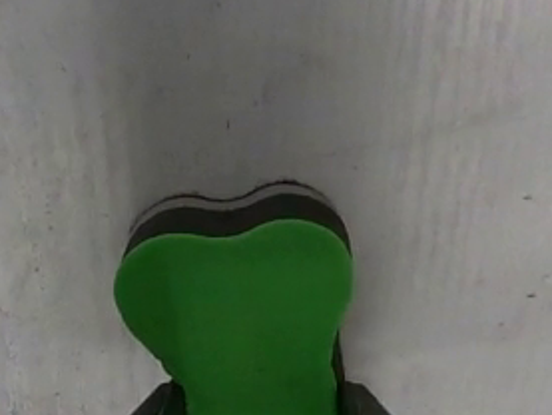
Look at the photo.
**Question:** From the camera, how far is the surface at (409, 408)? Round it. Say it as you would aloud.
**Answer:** Sixteen centimetres.

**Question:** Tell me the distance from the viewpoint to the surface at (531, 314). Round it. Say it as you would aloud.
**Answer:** Fifteen centimetres.

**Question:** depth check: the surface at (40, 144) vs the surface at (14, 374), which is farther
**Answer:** The surface at (14, 374).

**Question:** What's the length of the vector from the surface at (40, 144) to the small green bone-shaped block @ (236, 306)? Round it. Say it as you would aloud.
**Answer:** Four centimetres.

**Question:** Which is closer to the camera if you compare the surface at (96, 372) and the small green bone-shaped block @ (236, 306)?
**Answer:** The small green bone-shaped block @ (236, 306).

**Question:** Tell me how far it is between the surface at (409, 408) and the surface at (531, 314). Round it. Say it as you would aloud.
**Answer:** Three centimetres.

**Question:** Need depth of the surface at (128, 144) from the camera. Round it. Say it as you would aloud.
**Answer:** Thirteen centimetres.

